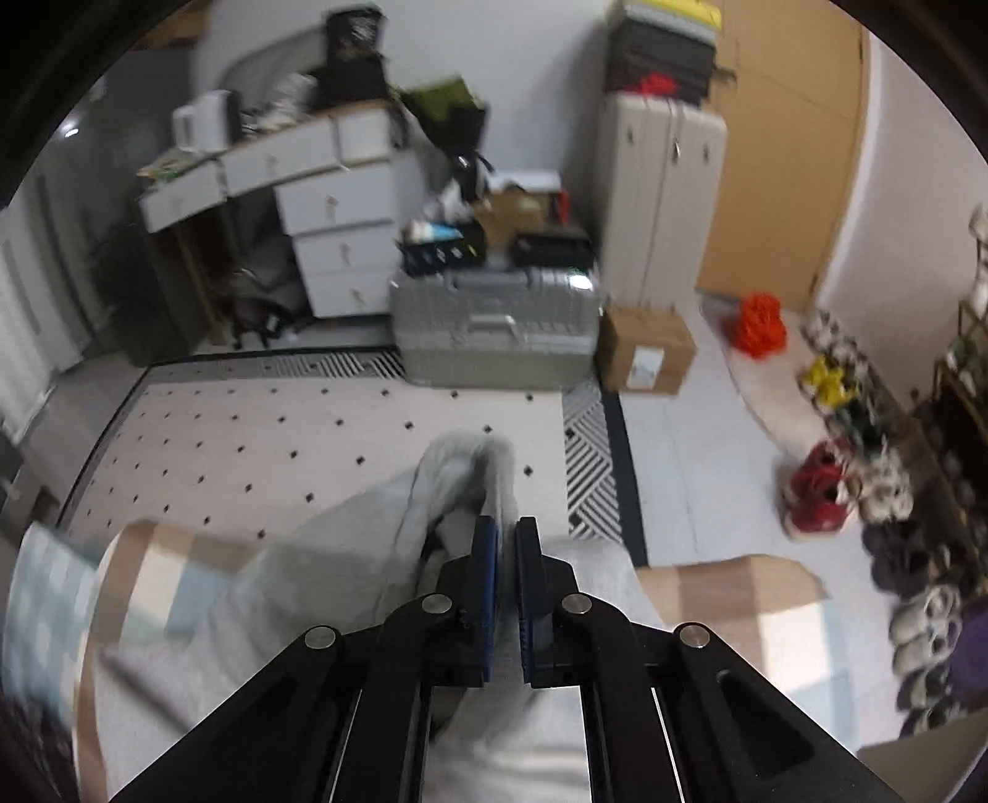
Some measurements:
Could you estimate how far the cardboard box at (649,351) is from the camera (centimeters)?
93.0
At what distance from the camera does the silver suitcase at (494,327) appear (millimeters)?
882
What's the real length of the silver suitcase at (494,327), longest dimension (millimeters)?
509
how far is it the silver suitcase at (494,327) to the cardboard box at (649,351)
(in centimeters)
41.1
